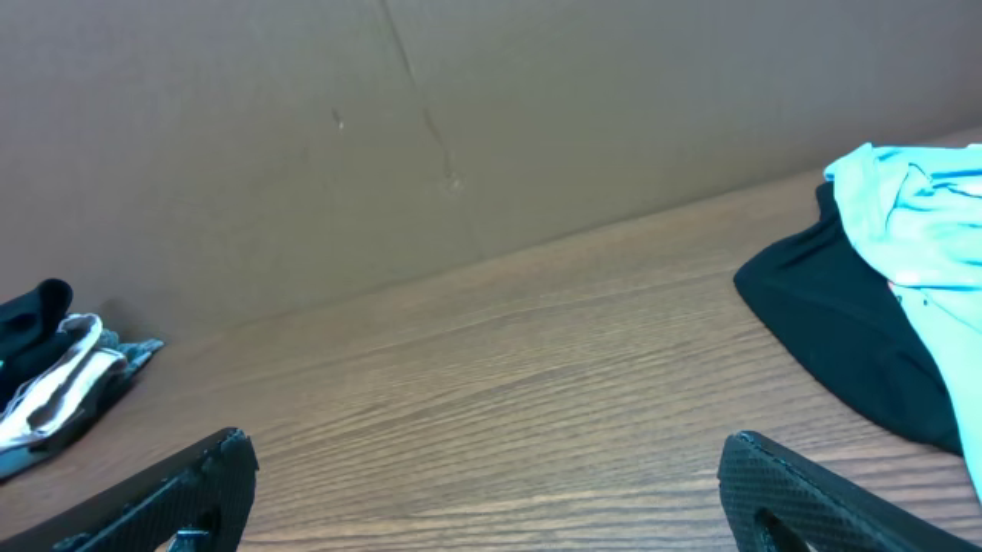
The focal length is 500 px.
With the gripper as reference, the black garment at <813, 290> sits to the right.
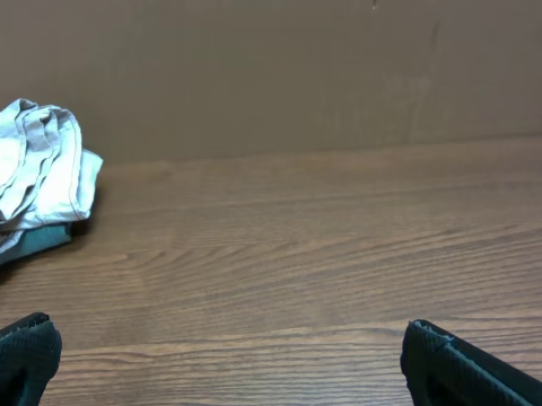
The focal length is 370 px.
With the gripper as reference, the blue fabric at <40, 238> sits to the left.
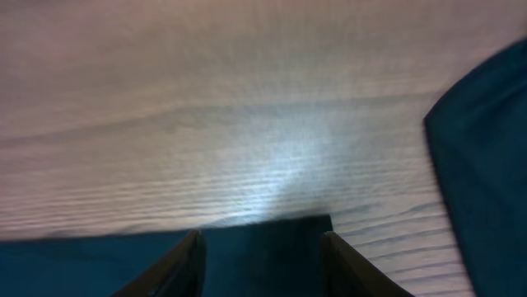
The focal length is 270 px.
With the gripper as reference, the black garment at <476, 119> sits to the right.
